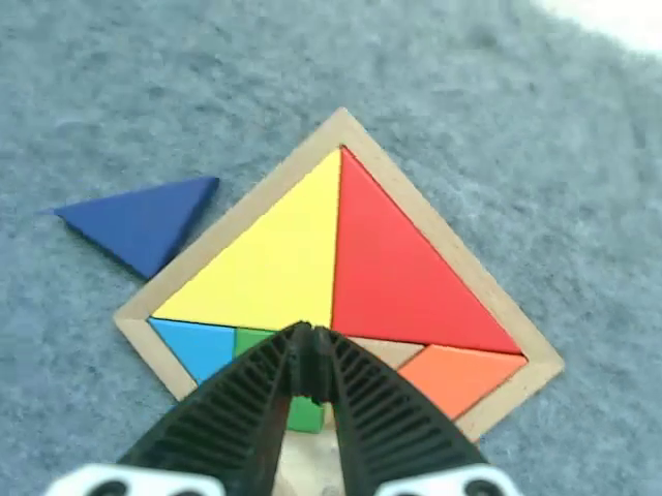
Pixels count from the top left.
The camera's distance to the point at 426,316 comes out to 7 inches.
The z-distance from the camera to the point at 577,313 is 7 inches.
The point at 631,162 has a depth from the camera of 7 inches.
The point at 473,69 has a depth from the camera of 7 inches.
Seen from the camera, the point at 591,65 lies at a depth of 7 inches.
